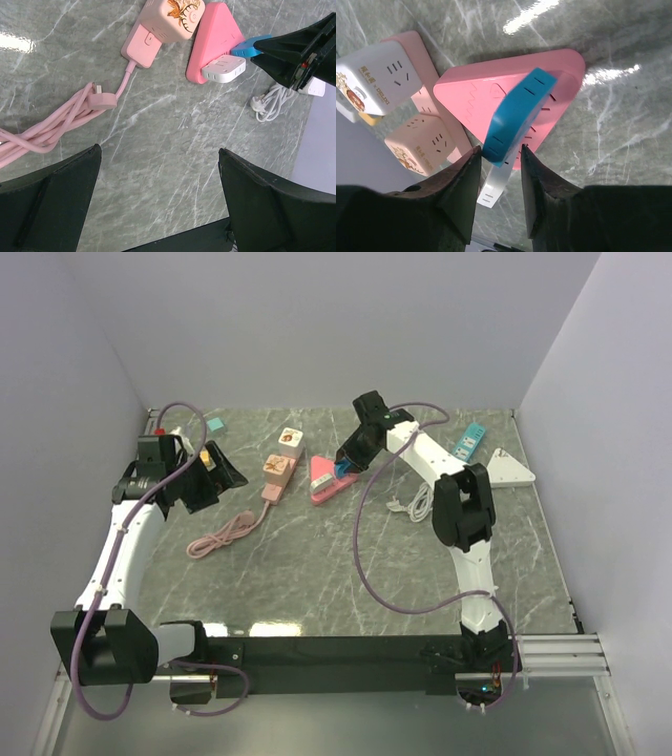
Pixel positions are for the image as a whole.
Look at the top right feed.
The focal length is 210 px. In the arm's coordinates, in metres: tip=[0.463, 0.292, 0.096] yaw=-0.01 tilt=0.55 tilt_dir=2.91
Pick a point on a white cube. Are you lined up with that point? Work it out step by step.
White cube: pixel (378, 76)
Where the gripper would land: (500, 150)
Error right in the image ≈ -0.138 m
Error up in the image ≈ 0.018 m
Image right, in the arm's axes = (cos(yaw), sin(yaw)) = (cos(-0.01), sin(-0.01)) = (1.000, -0.010)
Image up, in the arm's axes = (-sin(yaw), cos(yaw)) = (0.010, 1.000)
Move = error right × image right + error up × image up = -0.138 × (1.000, -0.010) + 0.018 × (0.010, 1.000) = (-0.138, 0.019) m
Goal = tip + move = (0.463, 0.292) + (-0.138, 0.019) = (0.325, 0.311) m
Distance to move = √((-0.138)² + 0.019²) = 0.139 m
Lined up (within 0.02 m)? 0.139 ≥ 0.02, so no
